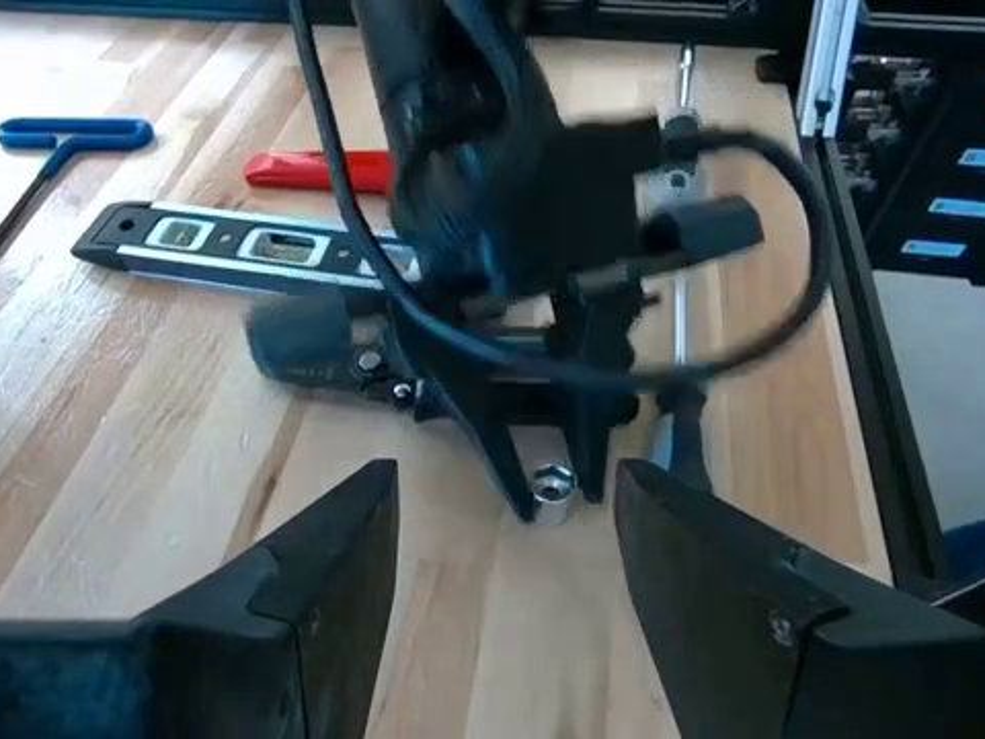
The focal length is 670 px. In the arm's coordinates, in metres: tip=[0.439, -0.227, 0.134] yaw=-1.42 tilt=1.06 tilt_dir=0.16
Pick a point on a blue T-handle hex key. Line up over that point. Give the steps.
Blue T-handle hex key: at (62, 134)
Where the gripper would land: (499, 712)
Gap right in the picture ≈ -0.265 m
Gap up in the picture ≈ 0.338 m
Picture right, in the arm's axes = (cos(yaw), sin(yaw)) = (cos(-1.42), sin(-1.42)) = (0.150, -0.989)
Picture up, in the arm's axes = (-sin(yaw), cos(yaw)) = (0.989, 0.150)
Move = gap right · picture right + gap up · picture up = -0.265 · (0.150, -0.989) + 0.338 · (0.989, 0.150) = (0.295, 0.313) m
Target = tip + move = (0.439, -0.227) + (0.295, 0.313) = (0.734, 0.086) m
Length of the move = √(0.295² + 0.313²) = 0.430 m
Lined up to begin with (within 0.02 m)? 0.430 ≥ 0.02, so no
